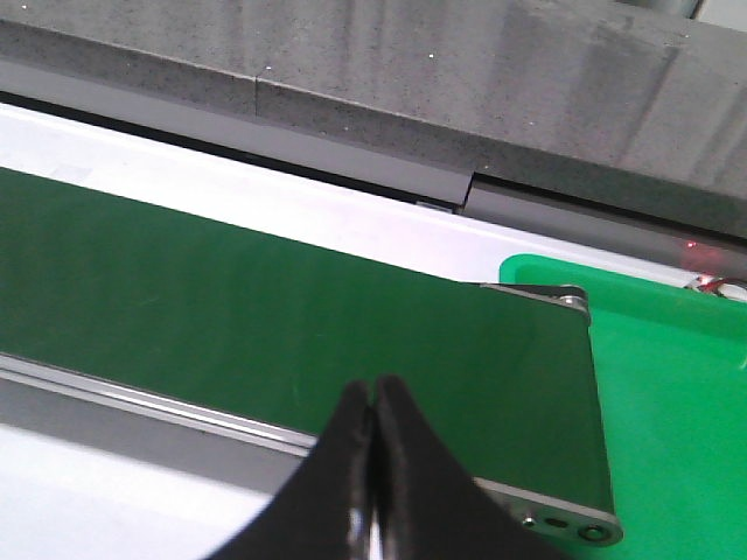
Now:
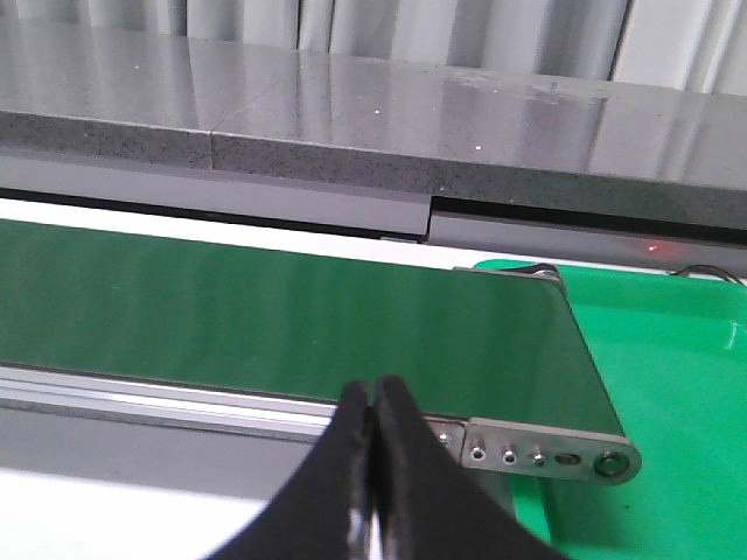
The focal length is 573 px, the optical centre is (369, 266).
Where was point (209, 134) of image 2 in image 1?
[254, 81]
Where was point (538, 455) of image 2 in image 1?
[529, 518]
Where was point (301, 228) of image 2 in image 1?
[337, 181]
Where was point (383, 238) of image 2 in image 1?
[418, 203]
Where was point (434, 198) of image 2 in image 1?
[476, 174]
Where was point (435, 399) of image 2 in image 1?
hidden
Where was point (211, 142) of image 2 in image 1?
[256, 89]
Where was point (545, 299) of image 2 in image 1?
[567, 333]
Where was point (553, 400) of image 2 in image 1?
[552, 463]
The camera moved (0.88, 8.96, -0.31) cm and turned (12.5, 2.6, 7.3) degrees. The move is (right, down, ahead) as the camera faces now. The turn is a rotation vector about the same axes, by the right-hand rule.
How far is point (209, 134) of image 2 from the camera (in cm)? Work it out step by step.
In image 1: (254, 81)
Lens distortion: small
Without the rotation = (254, 81) rotated by (-12.5, -2.6, -7.3) degrees = (218, 227)
Parallax in y = 227 - 134 = 93 px
Pixels from centre = 227 - 266 = -39 px
Depth = (focal length × move down - pixels from centre × move ahead) / parallax = (573 × 8.96 - (-39) × (-0.31)) / 93 = (5134.08 - 12.09) / 93 = 5121.99 / 93 = 55.1 cm
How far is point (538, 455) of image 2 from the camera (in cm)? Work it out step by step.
In image 1: (529, 518)
Lens distortion: small
Without the rotation = (529, 518) rotated by (-12.5, -2.6, -7.3) degrees = (562, 656)
Parallax in y = 656 - 455 = 201 px
Pixels from centre = 656 - 266 = 390 px
Depth = (focal length × move down - pixels from centre × move ahead) / parallax = (573 × 8.96 - 390 × (-0.31)) / 201 = (5134.08 - (-120.9)) / 201 = 5254.98 / 201 = 26.1 cm
